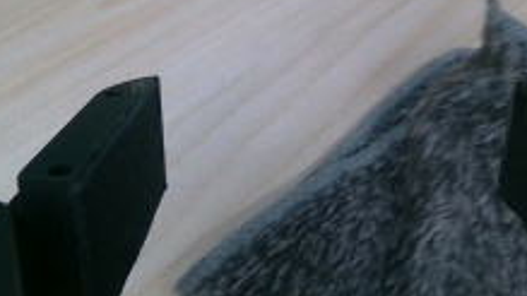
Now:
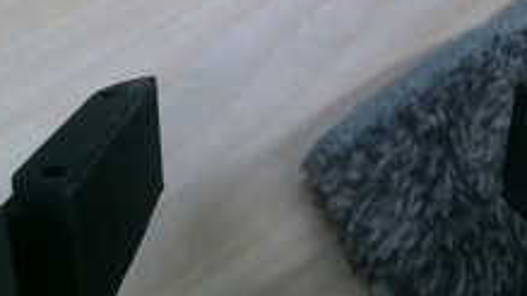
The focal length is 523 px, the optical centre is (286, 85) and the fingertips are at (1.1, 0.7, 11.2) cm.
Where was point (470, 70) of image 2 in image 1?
[322, 199]
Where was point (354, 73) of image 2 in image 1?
[215, 210]
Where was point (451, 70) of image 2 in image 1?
[302, 202]
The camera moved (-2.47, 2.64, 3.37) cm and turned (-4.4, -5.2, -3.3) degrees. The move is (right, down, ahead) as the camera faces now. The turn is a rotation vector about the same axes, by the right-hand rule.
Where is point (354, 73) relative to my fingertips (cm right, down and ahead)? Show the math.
Match in image 1: (215, 210)
Lens distortion: small
Without the rotation = (215, 210) rotated by (4.4, 5.2, 3.3) degrees = (258, 165)
Shift in x = 258 − 354 = -96 px
Pixels from centre = 258 − 286 = -28 px
Depth = (focal length × move right − pixels from centre × move ahead) ÷ shift = (523 × (-2.47) − (-28) × 3.37) ÷ (-96) = (-1291.81 − (-94.36)) ÷ (-96) = -1197.45 ÷ (-96) = 12.5 cm
Right of the camera = (x − centre x) × depth ÷ focal length = (354 − 286) × 12.5 ÷ 523 = 1.6 cm
Down from the camera = (y − centre y) × depth ÷ focal length = (73 − 85) × 12.5 ÷ 523 = -0.3 cm
Offset = (right, down, depth) − fingertips = (1.6, -0.3, 12.5) − (1.1, 0.7, 11.2) = (0.5, -1.0, 1.3) cm
Between the fingers? maybe
